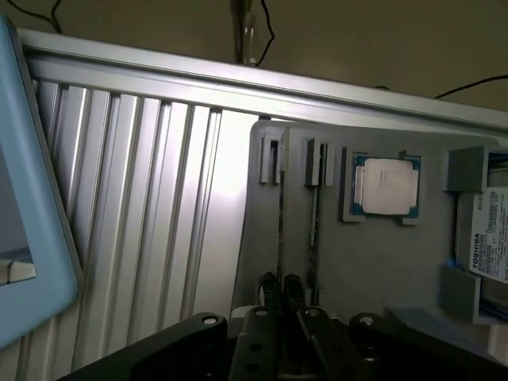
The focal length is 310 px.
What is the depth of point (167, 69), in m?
0.24
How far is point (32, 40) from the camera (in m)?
0.24
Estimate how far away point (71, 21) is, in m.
1.04
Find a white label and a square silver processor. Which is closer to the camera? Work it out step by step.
White label: at (489, 232), depth: about 21.2 cm
Square silver processor: at (385, 182), depth: about 23.6 cm
Comparison: 21.2 < 23.6
Closer to the camera: white label
